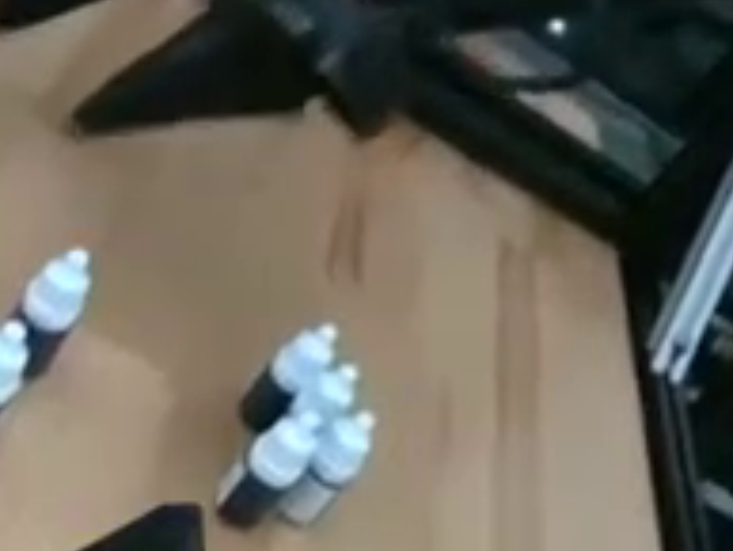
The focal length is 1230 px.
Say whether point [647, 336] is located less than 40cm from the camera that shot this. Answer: no
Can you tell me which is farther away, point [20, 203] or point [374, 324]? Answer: point [374, 324]
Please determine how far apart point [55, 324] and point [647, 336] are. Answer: around 40cm
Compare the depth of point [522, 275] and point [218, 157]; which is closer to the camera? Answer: point [218, 157]
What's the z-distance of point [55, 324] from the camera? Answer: around 38cm
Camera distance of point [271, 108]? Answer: around 44cm
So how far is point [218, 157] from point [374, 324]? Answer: around 11cm
